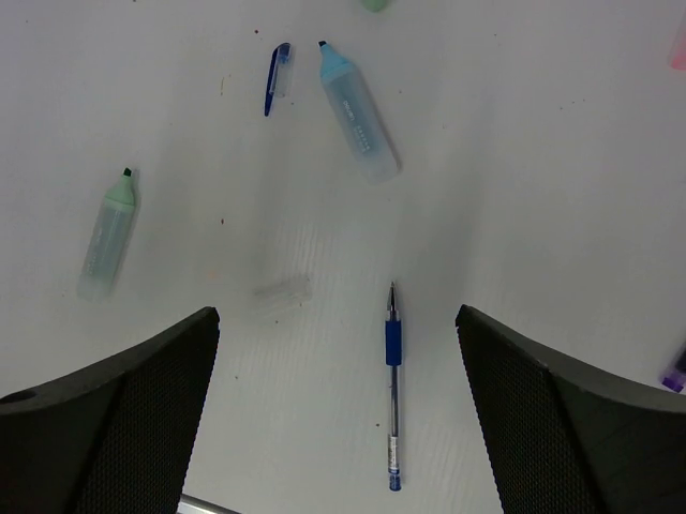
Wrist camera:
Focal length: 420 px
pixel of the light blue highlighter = [358, 109]
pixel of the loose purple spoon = Not in this picture.
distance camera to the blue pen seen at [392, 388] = 0.278 meters.
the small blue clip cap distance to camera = 0.292 meters.
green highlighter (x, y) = [107, 233]
